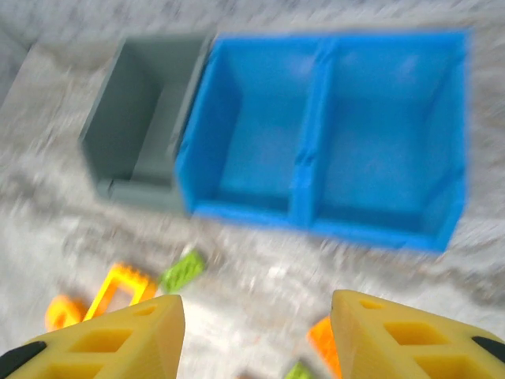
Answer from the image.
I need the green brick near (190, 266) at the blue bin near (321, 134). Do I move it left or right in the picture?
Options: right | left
right
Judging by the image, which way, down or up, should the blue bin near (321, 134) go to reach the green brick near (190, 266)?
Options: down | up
down
